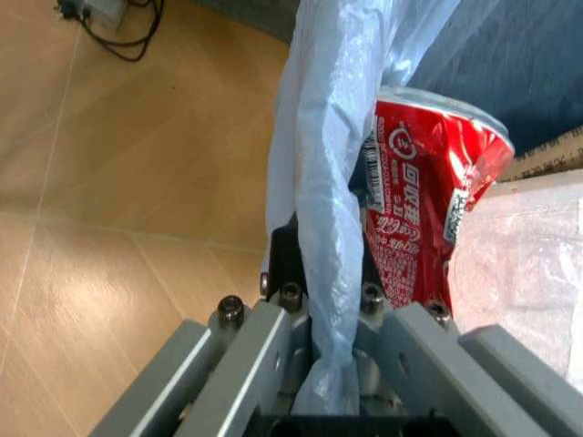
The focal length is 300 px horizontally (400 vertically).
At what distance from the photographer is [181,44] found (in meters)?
0.913

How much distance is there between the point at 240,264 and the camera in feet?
2.779

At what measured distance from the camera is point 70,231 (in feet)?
2.325

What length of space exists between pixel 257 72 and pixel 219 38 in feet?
0.476

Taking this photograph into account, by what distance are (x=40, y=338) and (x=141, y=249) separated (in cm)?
24.6

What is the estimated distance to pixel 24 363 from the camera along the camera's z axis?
0.632m

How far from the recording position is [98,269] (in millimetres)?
715

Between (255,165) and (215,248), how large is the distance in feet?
0.772

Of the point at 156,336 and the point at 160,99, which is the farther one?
the point at 160,99

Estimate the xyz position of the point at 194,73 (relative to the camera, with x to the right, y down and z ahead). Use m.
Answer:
(-0.295, -0.337, 0.910)

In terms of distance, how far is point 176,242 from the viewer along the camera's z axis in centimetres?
79.4

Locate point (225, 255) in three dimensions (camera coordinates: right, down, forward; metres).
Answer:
(-0.182, 0.077, 0.836)

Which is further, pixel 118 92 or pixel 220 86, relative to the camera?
pixel 220 86

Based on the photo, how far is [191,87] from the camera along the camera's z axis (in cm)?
89.7

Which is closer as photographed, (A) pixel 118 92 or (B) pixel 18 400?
(B) pixel 18 400

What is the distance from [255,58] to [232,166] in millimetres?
312

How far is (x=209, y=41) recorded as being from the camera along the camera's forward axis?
0.951m
